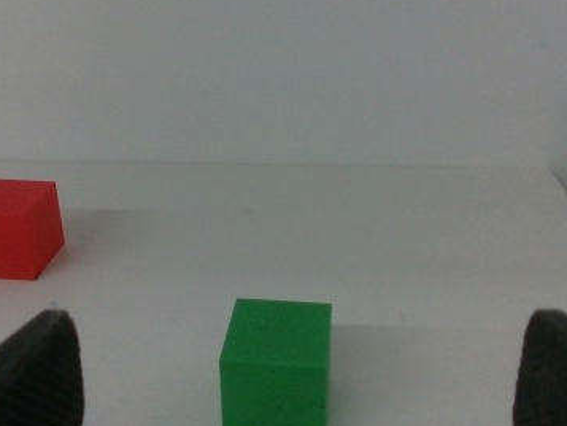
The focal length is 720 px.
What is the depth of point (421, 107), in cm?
62.3
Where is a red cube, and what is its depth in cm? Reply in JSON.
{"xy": [5, 218], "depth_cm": 46.4}
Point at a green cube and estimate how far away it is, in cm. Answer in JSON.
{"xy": [273, 356], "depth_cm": 33.1}
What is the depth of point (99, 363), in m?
0.397
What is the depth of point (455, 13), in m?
0.586
